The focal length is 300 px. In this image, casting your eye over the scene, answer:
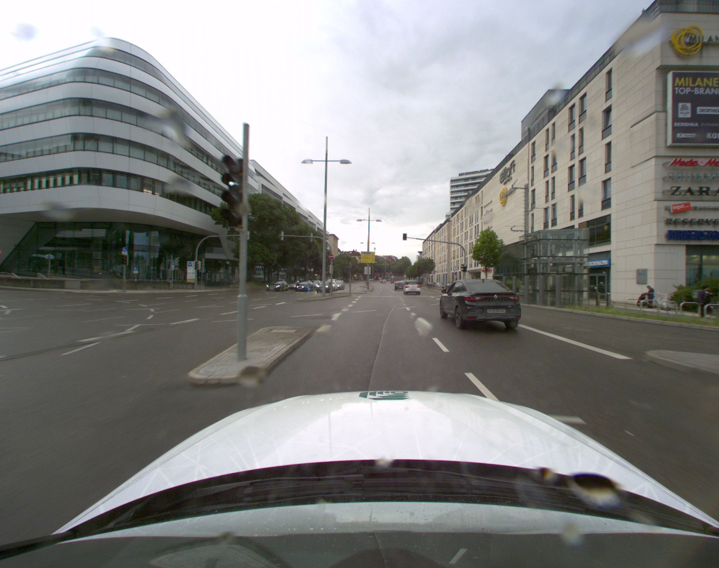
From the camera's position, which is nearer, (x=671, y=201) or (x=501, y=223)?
(x=671, y=201)

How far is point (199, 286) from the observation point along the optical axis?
1588 inches

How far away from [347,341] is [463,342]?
9.73 ft

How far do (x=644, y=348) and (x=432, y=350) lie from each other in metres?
4.59

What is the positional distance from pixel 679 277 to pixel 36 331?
35.1m

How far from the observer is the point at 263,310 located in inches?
637

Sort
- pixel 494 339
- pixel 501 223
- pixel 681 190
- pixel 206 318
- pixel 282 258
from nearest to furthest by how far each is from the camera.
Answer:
1. pixel 494 339
2. pixel 206 318
3. pixel 681 190
4. pixel 501 223
5. pixel 282 258

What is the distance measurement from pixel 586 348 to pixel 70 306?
77.4ft

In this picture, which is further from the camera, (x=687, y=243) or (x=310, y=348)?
(x=687, y=243)

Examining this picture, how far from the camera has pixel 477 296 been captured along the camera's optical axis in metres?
8.19

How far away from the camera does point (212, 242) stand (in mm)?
61093

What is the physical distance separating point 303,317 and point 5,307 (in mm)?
15744

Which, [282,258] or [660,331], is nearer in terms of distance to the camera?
[660,331]

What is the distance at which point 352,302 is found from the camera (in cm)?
2142

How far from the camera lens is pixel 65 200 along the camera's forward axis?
35.6 meters

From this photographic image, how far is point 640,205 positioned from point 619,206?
6.92 feet

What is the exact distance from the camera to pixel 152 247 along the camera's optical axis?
45.7m

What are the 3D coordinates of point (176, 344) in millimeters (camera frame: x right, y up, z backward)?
(-4659, -1517, -8081)

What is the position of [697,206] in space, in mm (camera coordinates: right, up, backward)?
(24440, 5517, -19861)

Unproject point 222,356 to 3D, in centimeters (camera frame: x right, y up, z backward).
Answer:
(-272, -142, -623)

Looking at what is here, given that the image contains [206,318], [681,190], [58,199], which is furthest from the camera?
[58,199]

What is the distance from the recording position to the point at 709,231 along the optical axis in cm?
1978

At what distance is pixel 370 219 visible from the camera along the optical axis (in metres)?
53.6
